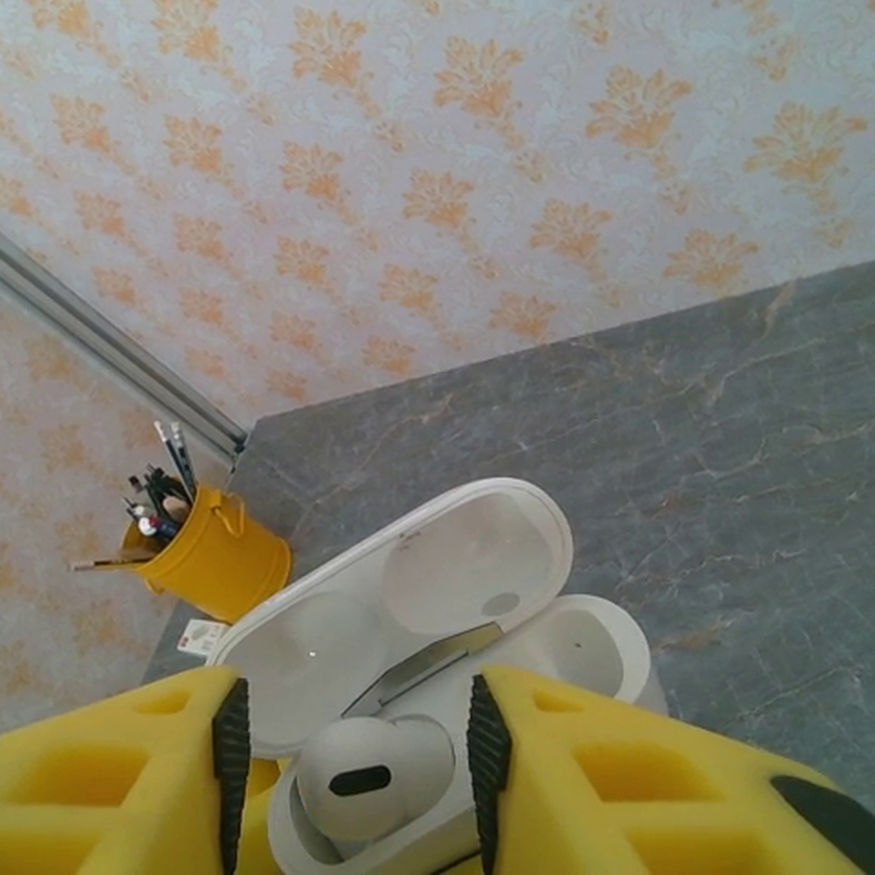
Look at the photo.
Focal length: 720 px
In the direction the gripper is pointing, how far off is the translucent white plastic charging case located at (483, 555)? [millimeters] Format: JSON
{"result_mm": 17}
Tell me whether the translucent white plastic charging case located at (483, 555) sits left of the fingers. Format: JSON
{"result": false}
